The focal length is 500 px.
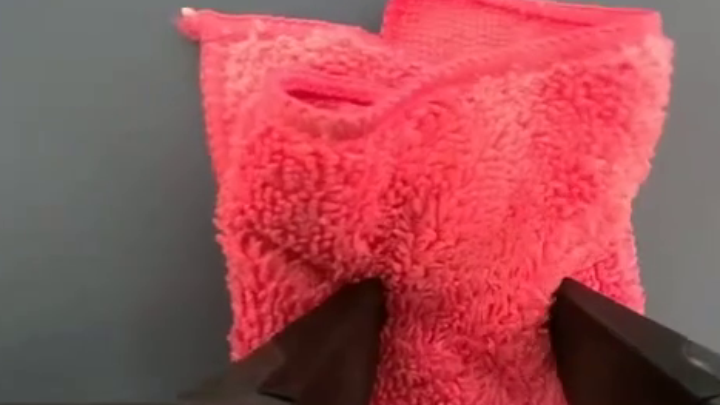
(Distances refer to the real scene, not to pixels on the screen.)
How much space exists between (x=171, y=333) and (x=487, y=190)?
2.82 inches

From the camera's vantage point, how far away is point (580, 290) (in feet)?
0.30

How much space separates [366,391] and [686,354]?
0.06 meters

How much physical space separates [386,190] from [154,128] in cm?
5.0

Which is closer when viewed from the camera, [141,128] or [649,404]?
[649,404]

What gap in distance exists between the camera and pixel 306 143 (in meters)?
0.09

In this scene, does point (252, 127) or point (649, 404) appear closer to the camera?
point (649, 404)

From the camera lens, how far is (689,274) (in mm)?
113

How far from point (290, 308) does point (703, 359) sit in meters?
0.07

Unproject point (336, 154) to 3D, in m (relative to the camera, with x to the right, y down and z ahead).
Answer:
(-0.004, -0.008, 0.089)

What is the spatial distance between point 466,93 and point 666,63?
4.0cm

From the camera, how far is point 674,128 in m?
0.11

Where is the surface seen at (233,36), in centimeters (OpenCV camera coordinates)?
(-2.4, -3.3, 10.2)

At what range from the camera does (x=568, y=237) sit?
0.09m

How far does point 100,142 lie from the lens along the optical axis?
10.5 cm

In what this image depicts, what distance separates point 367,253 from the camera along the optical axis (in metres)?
0.09

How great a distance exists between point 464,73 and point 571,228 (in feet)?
0.12

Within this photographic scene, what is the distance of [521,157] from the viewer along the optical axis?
92 millimetres

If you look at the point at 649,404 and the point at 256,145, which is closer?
the point at 649,404

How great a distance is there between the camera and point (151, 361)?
10.8 cm

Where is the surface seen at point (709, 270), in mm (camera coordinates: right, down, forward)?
(87, 17, 114)
